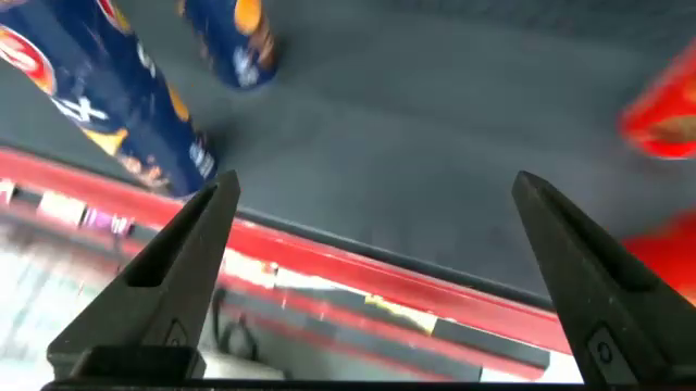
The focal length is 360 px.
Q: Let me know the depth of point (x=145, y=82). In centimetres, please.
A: 20.6
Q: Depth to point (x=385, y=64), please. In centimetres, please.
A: 36.7
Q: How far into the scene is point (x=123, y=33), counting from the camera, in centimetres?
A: 18.4
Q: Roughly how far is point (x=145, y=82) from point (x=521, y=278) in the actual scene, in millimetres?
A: 285
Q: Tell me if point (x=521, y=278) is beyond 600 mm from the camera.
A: No.
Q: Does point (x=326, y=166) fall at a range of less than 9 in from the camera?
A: No.
